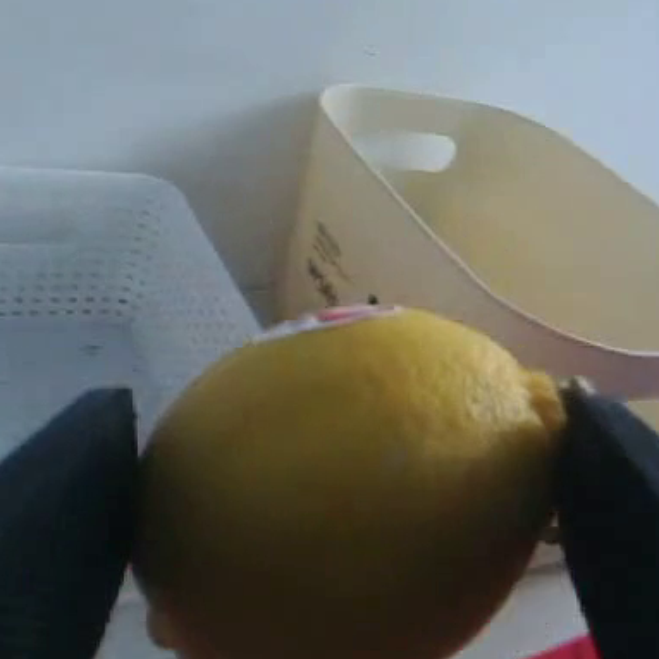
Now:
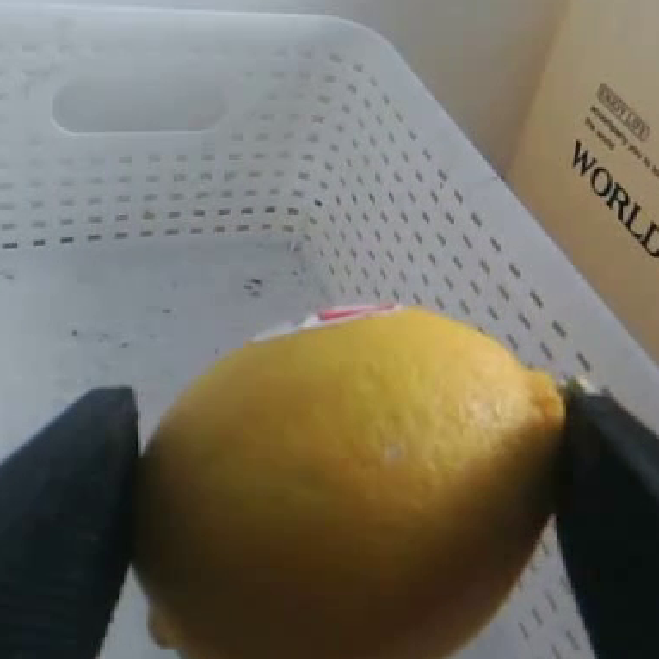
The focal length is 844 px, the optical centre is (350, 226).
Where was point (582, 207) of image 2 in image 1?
[313, 300]
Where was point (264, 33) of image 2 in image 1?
[101, 185]
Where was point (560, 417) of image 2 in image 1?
on the gripper
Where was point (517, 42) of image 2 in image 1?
[284, 193]
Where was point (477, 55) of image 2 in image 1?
[257, 201]
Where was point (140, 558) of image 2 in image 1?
on the gripper
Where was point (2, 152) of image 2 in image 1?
out of view
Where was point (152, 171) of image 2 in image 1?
[23, 270]
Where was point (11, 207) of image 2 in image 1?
out of view
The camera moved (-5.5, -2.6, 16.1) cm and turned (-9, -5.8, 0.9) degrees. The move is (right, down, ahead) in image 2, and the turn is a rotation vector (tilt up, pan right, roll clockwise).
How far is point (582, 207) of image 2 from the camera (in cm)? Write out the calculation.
In image 1: (313, 300)
Lens distortion: small
Without the rotation = (313, 300) rotated by (9, 5.8, -0.9) degrees = (399, 167)
Disparity in x = 399 - 582 = -183 px
Pixels from centre = 399 - 350 = 49 px
Depth = (focal length × move right - pixels from centre × move ahead) / disparity = (844 × (-5.5) - 49 × 16.1) / (-183) = (-4642 - 788.9) / (-183) = -5430.9 / (-183) = 29.7 cm
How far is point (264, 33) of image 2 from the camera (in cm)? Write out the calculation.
In image 1: (101, 185)
Lens distortion: small
Without the rotation = (101, 185) rotated by (9, 5.8, -0.9) degrees = (186, 56)
Disparity in x = 186 - 264 = -78 px
Pixels from centre = 186 - 350 = -164 px
Depth = (focal length × move right - pixels from centre × move ahead) / disparity = (844 × (-5.5) - (-164) × 16.1) / (-78) = (-4642 - (-2640.4)) / (-78) = -2001.6 / (-78) = 25.7 cm
